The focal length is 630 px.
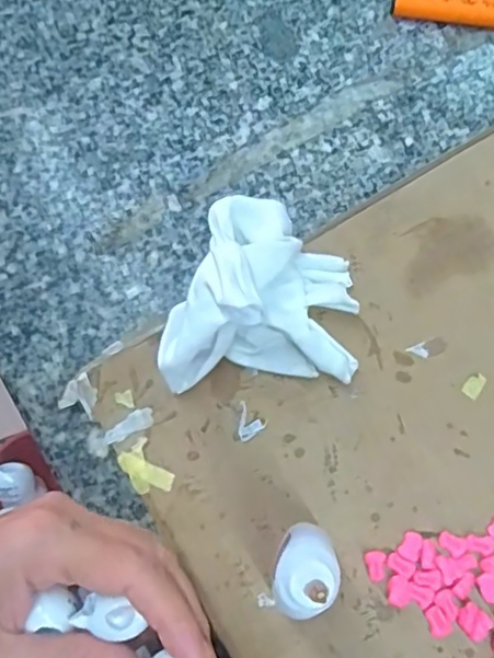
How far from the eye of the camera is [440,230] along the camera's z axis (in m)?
0.319

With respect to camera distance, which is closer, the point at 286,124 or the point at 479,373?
the point at 479,373

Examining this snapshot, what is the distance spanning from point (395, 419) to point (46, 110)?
0.838 ft

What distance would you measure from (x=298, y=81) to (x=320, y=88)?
0.013m

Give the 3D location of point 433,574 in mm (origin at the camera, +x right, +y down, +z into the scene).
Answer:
(80, 105, 273)

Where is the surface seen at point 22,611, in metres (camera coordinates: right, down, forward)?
(-0.078, 0.098, 0.225)

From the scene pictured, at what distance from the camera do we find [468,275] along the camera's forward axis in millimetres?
313

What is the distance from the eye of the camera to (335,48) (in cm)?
36.3

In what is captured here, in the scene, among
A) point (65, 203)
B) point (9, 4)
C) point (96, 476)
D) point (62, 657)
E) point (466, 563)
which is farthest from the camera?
point (9, 4)

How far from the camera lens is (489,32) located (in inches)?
14.23

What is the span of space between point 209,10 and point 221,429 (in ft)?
0.823

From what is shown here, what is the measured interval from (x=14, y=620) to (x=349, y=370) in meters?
0.165

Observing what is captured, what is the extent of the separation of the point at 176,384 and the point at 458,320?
14.0cm

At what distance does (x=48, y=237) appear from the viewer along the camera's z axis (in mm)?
336

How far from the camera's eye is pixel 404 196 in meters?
0.323

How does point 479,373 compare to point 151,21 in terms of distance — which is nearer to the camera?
point 479,373

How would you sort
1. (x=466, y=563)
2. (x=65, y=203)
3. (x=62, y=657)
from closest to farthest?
1. (x=62, y=657)
2. (x=466, y=563)
3. (x=65, y=203)

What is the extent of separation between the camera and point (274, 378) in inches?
11.75

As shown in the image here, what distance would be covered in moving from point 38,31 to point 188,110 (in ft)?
0.349

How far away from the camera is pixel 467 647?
0.268 m

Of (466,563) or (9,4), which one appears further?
(9,4)

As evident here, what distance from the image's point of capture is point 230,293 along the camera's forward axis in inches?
10.28

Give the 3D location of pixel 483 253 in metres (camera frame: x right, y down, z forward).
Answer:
(0.120, -0.038, 0.315)
